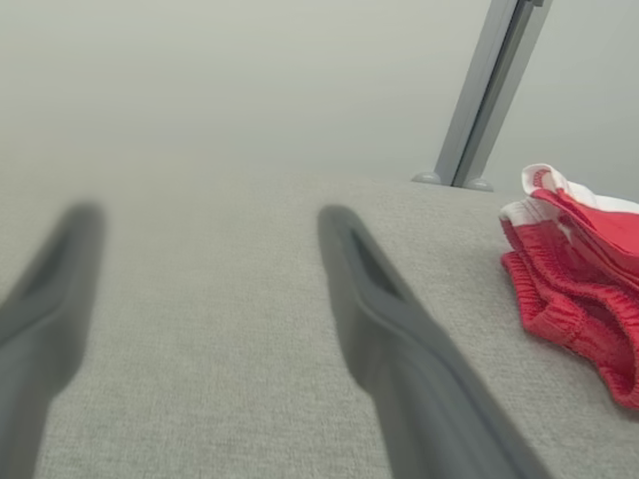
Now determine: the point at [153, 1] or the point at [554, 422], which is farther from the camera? point at [153, 1]
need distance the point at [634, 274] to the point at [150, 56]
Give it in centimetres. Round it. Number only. 58
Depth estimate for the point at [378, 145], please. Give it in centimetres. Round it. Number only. 76
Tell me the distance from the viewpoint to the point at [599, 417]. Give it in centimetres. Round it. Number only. 28
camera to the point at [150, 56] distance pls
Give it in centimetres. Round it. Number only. 67
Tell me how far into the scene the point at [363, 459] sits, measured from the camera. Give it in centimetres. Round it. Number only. 23
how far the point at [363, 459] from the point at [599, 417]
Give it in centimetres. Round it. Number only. 11
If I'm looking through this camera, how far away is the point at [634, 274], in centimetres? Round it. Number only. 28
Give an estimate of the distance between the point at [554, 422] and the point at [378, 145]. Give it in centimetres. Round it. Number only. 53
